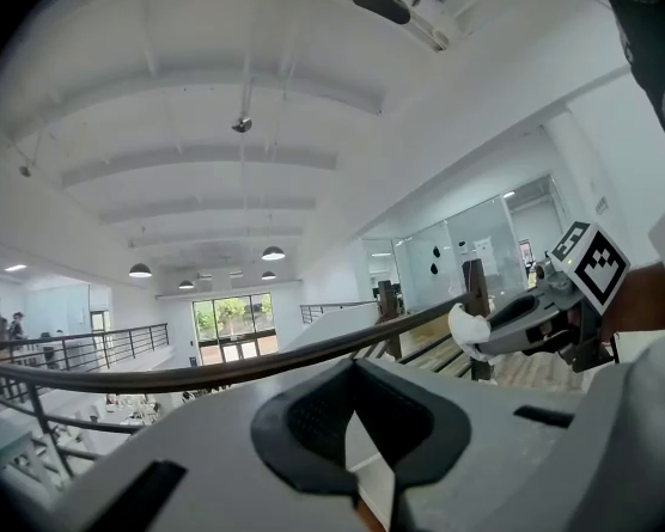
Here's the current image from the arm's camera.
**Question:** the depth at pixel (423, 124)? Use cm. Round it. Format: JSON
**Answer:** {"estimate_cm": 161}

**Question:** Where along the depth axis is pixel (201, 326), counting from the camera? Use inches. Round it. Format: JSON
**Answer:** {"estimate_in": 244}

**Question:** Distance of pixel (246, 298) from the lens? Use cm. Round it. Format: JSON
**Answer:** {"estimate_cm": 651}

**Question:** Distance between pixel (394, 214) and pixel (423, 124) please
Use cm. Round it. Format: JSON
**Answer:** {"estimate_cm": 131}

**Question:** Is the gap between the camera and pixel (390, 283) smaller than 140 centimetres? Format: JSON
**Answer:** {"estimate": false}

